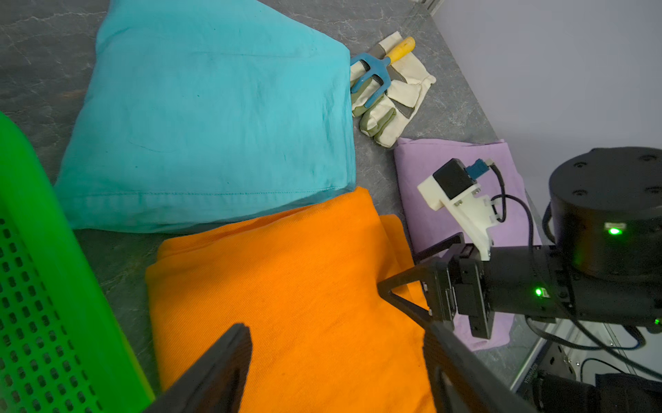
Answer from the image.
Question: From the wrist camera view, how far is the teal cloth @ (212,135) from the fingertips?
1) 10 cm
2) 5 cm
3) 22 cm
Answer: 3

